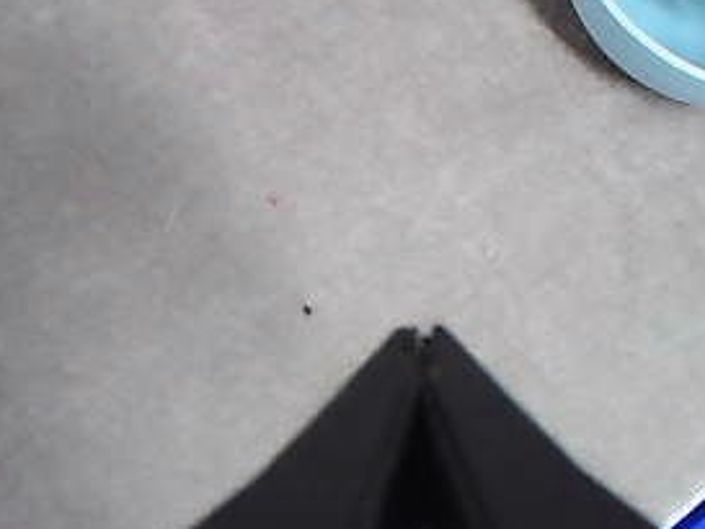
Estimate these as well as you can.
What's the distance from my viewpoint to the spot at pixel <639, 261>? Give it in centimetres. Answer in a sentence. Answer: The camera sees the spot at pixel <639, 261> at a depth of 37.3 cm.
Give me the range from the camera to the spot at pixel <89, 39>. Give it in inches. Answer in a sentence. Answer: The distance between the lens and the spot at pixel <89, 39> is 14.6 in.
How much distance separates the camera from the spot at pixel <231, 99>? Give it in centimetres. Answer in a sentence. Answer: In this image, the depth of the spot at pixel <231, 99> is roughly 37.2 cm.
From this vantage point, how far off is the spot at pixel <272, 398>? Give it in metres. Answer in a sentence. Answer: Measured from the camera, the spot at pixel <272, 398> is 0.351 m away.
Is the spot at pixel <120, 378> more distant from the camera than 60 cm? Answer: No.
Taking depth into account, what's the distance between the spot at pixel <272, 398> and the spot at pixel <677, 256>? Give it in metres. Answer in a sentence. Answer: distance from the spot at pixel <272, 398> to the spot at pixel <677, 256> is roughly 0.136 m
